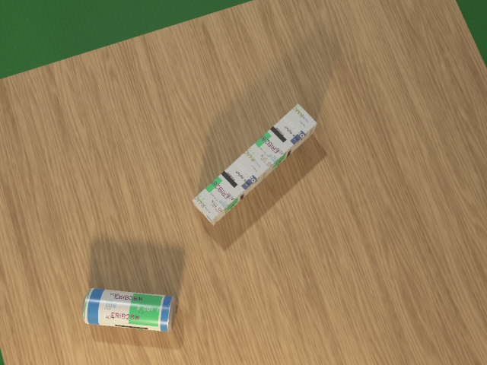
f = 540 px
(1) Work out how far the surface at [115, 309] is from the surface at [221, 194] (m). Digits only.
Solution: 0.231
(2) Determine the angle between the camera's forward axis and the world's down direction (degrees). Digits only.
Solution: 11
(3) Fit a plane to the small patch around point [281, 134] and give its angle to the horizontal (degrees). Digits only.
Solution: 0
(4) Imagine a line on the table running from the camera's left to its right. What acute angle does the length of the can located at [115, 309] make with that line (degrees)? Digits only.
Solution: 6
